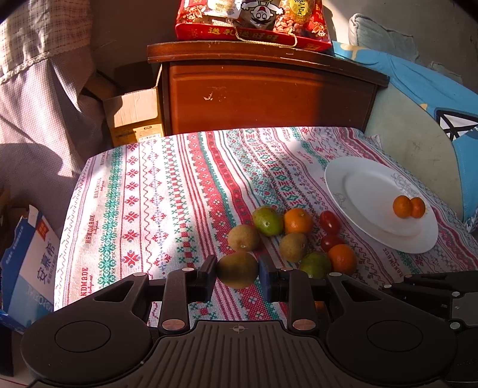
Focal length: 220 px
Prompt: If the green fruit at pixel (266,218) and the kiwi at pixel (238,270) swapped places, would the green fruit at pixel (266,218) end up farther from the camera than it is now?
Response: No

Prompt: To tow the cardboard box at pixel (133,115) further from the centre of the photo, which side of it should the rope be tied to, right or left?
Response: Left

